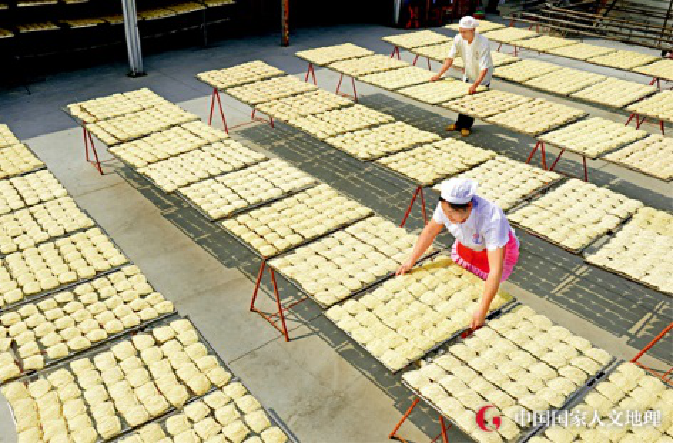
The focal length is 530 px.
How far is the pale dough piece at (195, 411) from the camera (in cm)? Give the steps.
Edges: (187, 418), (206, 404)
Actual size ≈ 17.8 cm
Apparent size = √((206 - 187)² + (418 - 404)²) = 24 px
Depth = focal length · actual size / apparent size = 530 · 17.8 / 24 = 393.1 cm
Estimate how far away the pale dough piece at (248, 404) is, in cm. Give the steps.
Edges: (238, 408), (256, 399)
Actual size ≈ 16.5 cm
Apparent size = √((256 - 238)² + (408 - 399)²) = 20 px
Depth = focal length · actual size / apparent size = 530 · 16.5 / 20 = 437.2 cm
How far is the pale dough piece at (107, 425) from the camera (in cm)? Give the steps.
Edges: (96, 426), (121, 426)
Actual size ≈ 19.3 cm
Apparent size = 121 - 96 = 25 px
Depth = focal length · actual size / apparent size = 530 · 19.3 / 25 = 409.2 cm
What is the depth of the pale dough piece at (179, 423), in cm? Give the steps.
Edges: (166, 429), (188, 418)
Actual size ≈ 18.4 cm
Apparent size = √((188 - 166)² + (429 - 418)²) = 25 px
Depth = focal length · actual size / apparent size = 530 · 18.4 / 25 = 390.1 cm
